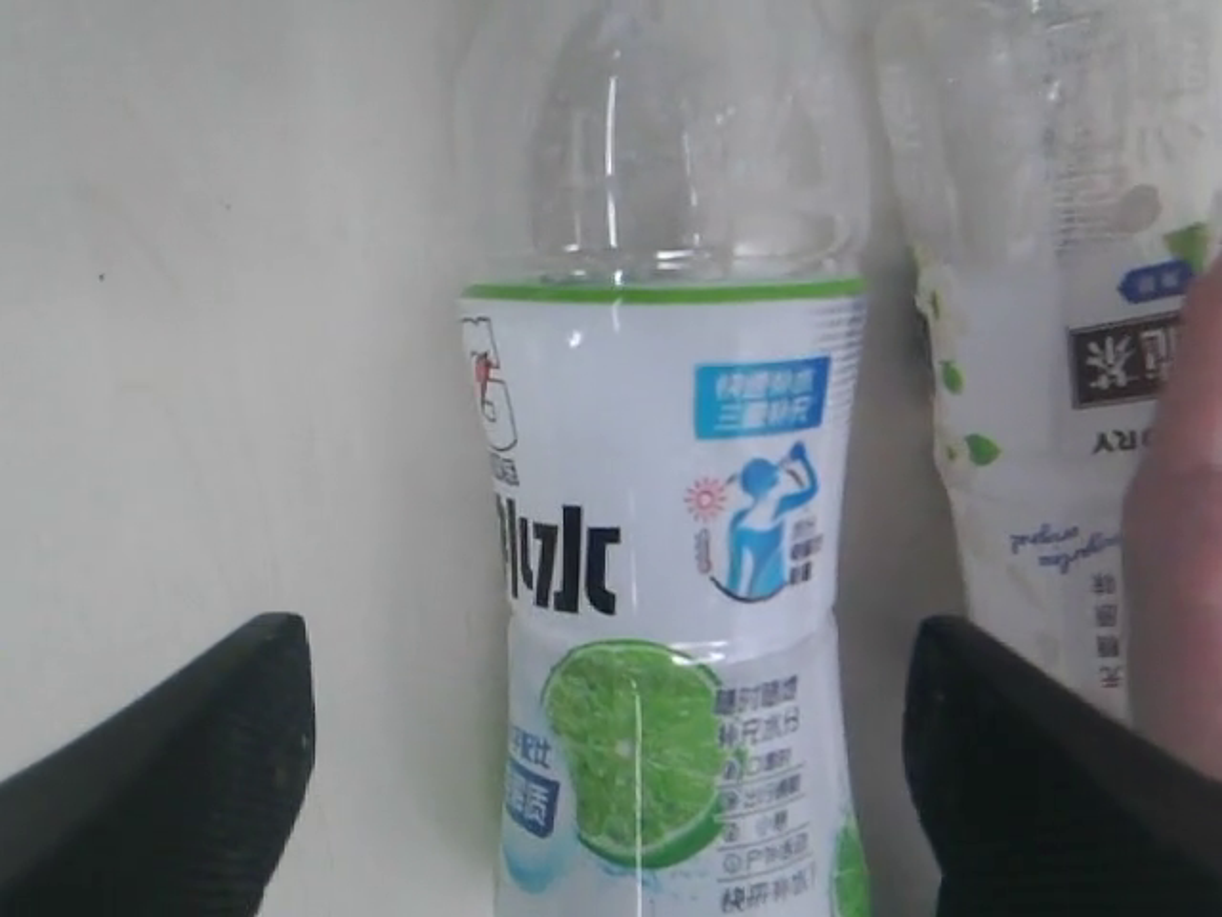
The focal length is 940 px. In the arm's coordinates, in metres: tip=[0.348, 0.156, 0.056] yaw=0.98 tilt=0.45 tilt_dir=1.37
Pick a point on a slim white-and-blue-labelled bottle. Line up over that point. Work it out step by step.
Slim white-and-blue-labelled bottle: at (663, 151)
Spot straight below the gripper: (524, 591)
Offset right in the picture ≈ 0.017 m
Offset up in the picture ≈ 0.069 m
Picture right, in the arm's axes = (cos(yaw), sin(yaw)) = (cos(0.98), sin(0.98)) = (0.557, 0.830)
Picture up, in the arm's axes = (-sin(yaw), cos(yaw)) = (-0.830, 0.557)
Move = offset right * picture right + offset up * picture up = 0.017 * (0.557, 0.830) + 0.069 * (-0.830, 0.557) = (-0.048, 0.053) m
Target = tip + move = (0.348, 0.156) + (-0.048, 0.053) = (0.300, 0.209) m
Distance to move = sqrt((-0.048)^2 + 0.053^2) = 0.072 m
Lined up before moving (within 0.02 m)? 0.072 >= 0.02, so no
